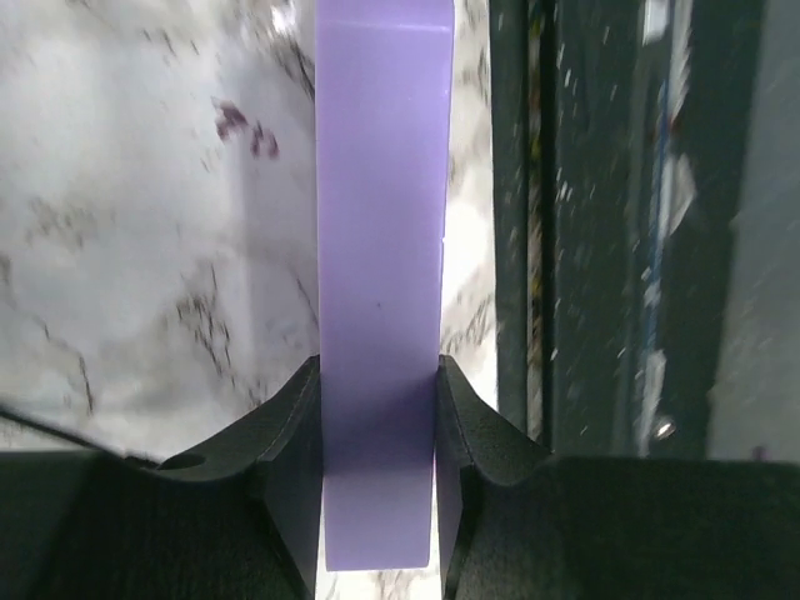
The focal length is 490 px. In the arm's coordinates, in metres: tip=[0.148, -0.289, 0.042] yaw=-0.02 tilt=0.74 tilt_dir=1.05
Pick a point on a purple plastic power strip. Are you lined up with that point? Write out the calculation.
Purple plastic power strip: at (384, 53)
Going straight down, the gripper lands at: (381, 368)
Gap right in the image: about -0.009 m
Gap up in the image: about 0.082 m
Image right, in the arm's axes = (cos(yaw), sin(yaw)) = (cos(-0.02), sin(-0.02)) = (1.000, -0.020)
Image up, in the arm's axes = (-sin(yaw), cos(yaw)) = (0.020, 1.000)
Move = gap right * image right + gap up * image up = -0.009 * (1.000, -0.020) + 0.082 * (0.020, 1.000) = (-0.007, 0.082) m
New position = tip + move = (0.148, -0.289) + (-0.007, 0.082) = (0.141, -0.207) m
Length of the move = sqrt((-0.007)^2 + 0.082^2) = 0.082 m
Lined up (within 0.02 m)? 0.082 >= 0.02, so no
